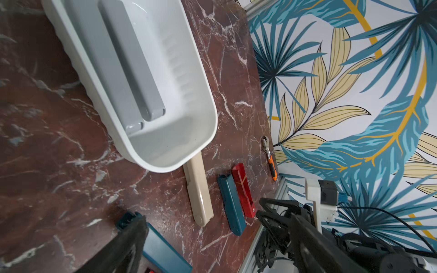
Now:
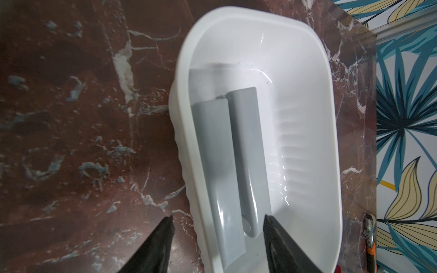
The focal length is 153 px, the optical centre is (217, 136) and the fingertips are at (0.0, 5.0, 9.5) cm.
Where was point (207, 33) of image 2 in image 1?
out of view
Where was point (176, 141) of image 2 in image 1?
[58, 35]
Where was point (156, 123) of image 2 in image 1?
[35, 23]
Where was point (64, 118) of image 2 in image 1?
out of view
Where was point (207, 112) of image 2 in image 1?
[75, 2]
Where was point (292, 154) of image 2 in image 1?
[179, 72]
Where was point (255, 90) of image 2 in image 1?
[123, 6]
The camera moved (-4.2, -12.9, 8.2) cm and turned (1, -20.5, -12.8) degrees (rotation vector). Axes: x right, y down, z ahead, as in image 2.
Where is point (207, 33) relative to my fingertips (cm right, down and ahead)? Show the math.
Match in image 1: out of view, so can't triangulate
Estimated depth ≈ 8.6 cm
Right of the camera ≈ -0.6 cm
Down from the camera ≈ -5.4 cm
Offset = (right, down, depth) - fingertips = (-0.6, -5.4, 8.6) - (0.0, 5.0, 9.5) = (-0.6, -10.4, -0.9) cm
Between the fingers? no
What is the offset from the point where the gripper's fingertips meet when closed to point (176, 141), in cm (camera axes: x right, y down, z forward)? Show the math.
Match in image 1: (58, 35)
Lens distortion: small, but non-square pixels can throw off triangulation
Estimated depth ≈ 12.8 cm
Right of the camera = (x - centre x) * depth / focal length = (176 - 217) * 12.8 / 153 = -3.4 cm
Down from the camera = (y - centre y) * depth / focal length = (141 - 136) * 12.8 / 153 = 0.4 cm
Offset = (right, down, depth) - fingertips = (-3.4, 0.4, 12.8) - (0.0, 5.0, 9.5) = (-3.4, -4.6, 3.3) cm
Between the fingers? no
